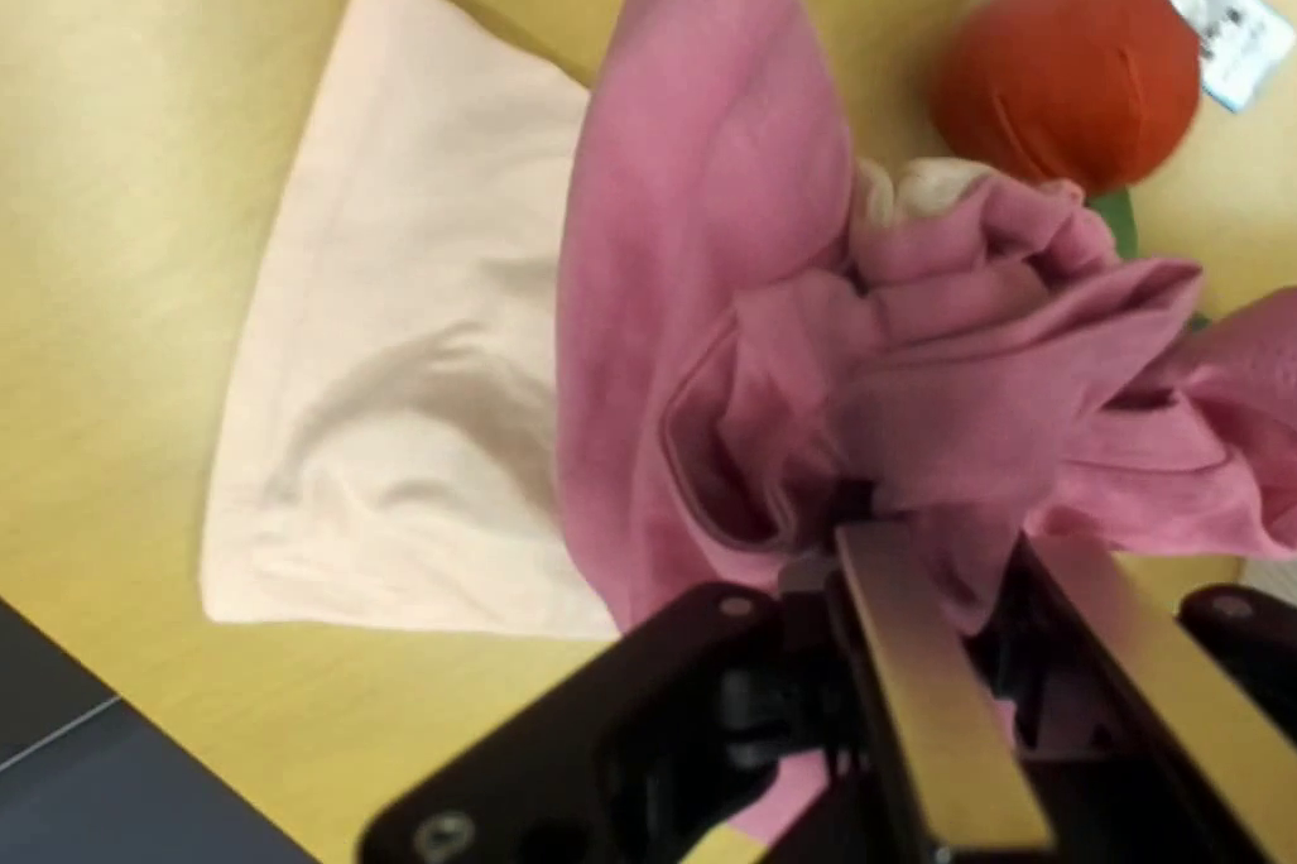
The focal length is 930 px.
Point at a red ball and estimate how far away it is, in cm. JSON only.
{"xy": [1065, 95], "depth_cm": 27.7}
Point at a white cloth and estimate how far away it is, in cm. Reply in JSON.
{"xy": [379, 524], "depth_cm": 38.0}
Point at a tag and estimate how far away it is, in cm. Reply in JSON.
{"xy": [1244, 32], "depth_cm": 32.8}
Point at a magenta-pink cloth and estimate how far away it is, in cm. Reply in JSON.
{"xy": [941, 356], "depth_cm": 13.6}
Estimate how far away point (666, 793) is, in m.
0.102
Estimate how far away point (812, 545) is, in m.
0.143
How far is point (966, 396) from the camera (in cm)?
13.3
